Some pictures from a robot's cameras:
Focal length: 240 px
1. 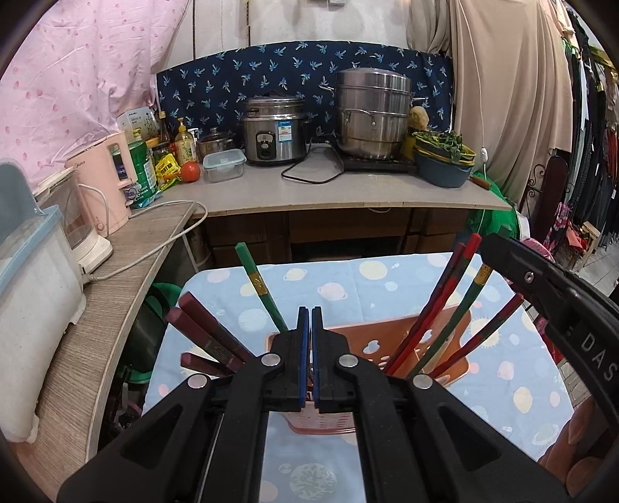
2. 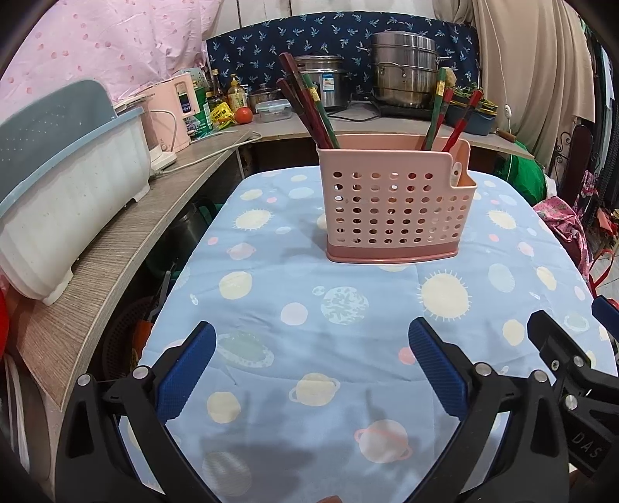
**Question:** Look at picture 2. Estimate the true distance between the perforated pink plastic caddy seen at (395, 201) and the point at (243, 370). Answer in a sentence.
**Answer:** My estimate is 0.234m.

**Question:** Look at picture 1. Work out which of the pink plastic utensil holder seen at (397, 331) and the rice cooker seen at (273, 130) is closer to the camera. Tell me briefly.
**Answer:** Closer: the pink plastic utensil holder

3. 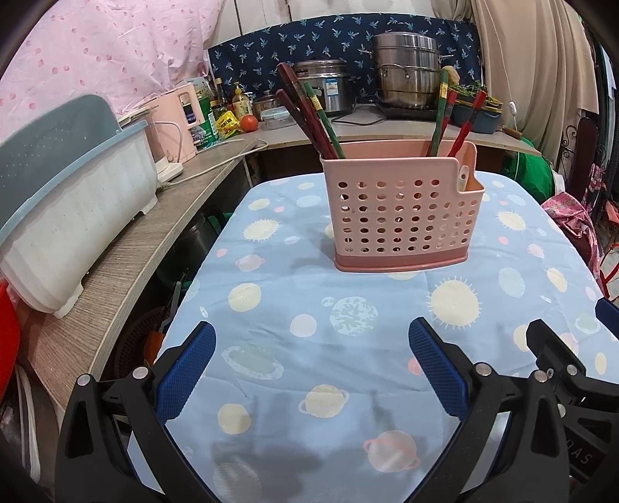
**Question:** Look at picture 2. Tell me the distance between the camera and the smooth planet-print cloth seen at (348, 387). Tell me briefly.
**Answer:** 0.189m, roughly.

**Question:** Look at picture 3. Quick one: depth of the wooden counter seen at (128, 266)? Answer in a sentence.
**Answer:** I'd say 0.279m.

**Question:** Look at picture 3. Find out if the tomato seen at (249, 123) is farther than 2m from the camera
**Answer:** no

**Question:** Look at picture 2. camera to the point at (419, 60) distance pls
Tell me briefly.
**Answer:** Maybe 0.596m.

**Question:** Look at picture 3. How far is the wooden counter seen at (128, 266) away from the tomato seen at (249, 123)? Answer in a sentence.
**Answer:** That's roughly 0.800m.

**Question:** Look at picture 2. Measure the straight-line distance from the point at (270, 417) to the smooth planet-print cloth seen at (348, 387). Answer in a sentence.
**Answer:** I get 0.076m.

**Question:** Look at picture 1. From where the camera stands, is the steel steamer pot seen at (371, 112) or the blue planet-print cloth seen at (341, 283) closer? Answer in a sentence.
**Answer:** Pretty sure it's the blue planet-print cloth.

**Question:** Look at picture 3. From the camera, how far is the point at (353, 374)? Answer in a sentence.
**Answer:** Its depth is about 0.202m.

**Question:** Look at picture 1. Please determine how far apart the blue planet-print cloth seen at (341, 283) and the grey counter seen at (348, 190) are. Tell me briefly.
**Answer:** Around 0.340m.

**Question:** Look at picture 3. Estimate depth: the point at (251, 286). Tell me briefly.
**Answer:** Close to 0.307m.

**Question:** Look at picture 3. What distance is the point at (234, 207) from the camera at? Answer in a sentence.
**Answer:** I'd estimate 0.820m.

